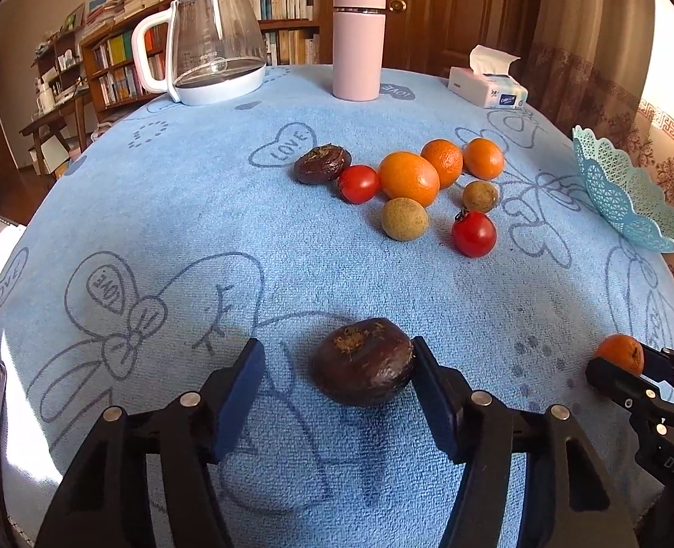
1. Tell me the distance from the viewpoint to the dark brown round fruit located at (362, 369). Don't use digits.
ten centimetres
2. Tell me the distance from the viewpoint to the pink flask located at (358, 42). Don't use digits.
twenty-six centimetres
3. Tell me the distance from the viewpoint to the tissue box located at (487, 86). Don't use digits.
thirty-two centimetres
4. Tell me the distance from the viewpoint to the point at (196, 340). Don't use digits.
thirteen centimetres
5. Tell me the distance from the viewpoint to the point at (391, 330). Don't use digits.
eleven centimetres
6. Tell me the distance from the viewpoint to the point at (423, 269). Don't use digits.
sixteen centimetres
7. The point at (307, 225) closer than the point at (482, 368)?
no
